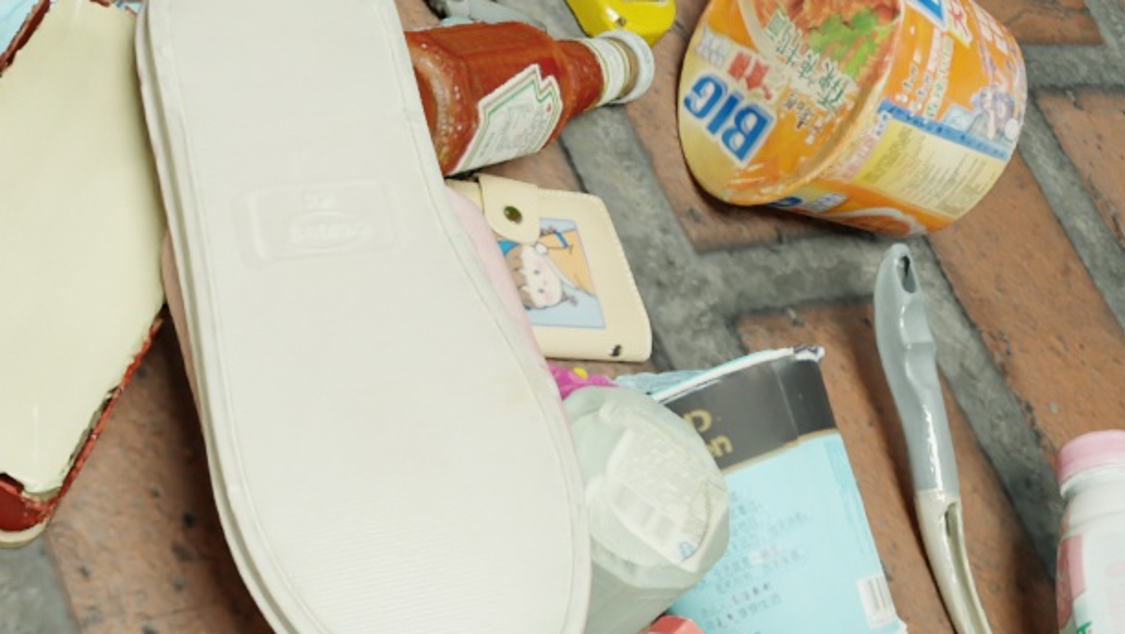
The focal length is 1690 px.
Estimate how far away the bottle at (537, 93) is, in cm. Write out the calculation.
Edges: (423, 109), (651, 52)
Actual span ≈ 10.1 cm
Span in pixels = √((651 − 423)² + (109 − 52)²) = 235 px
Depth = focal length × actual span ÷ span in pixels = 1690 × 10.1 ÷ 235 = 72.6 cm
